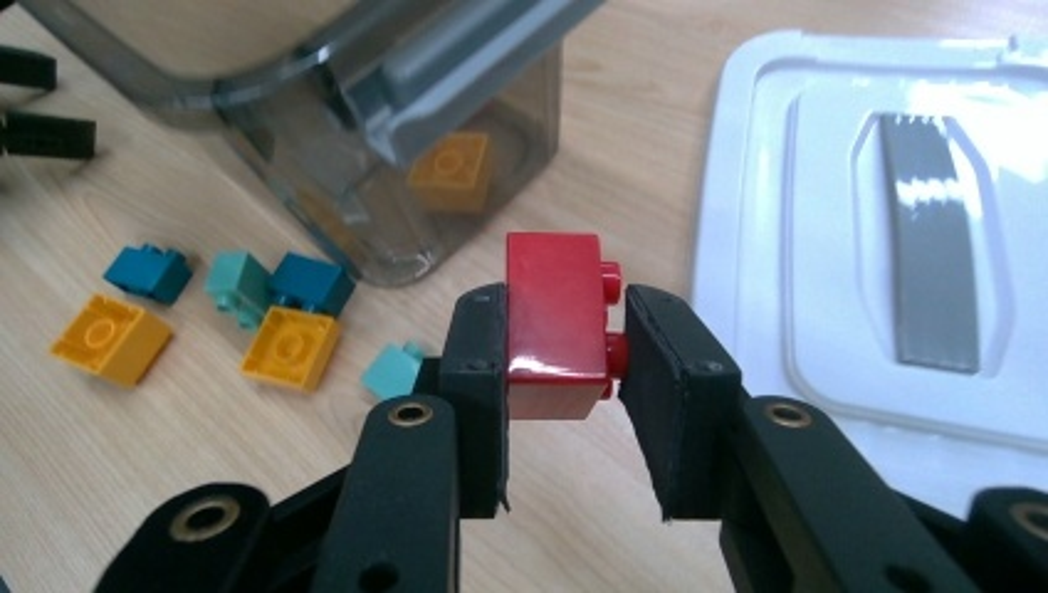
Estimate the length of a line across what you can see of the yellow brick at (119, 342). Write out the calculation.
True span ≈ 3.8 cm
Edge pixels: (76, 320), (155, 360)
Span in pixels = √((155 - 76)² + (360 - 320)²) = 89 px
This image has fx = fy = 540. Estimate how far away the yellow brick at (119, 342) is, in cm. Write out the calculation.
Depth = focal length · true span / span in pixels = 540 · 3.8 / 89 = 23.1 cm
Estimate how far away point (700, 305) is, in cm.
20.9
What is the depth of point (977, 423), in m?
0.176
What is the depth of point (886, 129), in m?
0.238
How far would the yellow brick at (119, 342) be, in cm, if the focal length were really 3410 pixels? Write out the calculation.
Depth = focal length · true span / span in pixels = 3410 · 3.8 / 89 = 145.6 cm
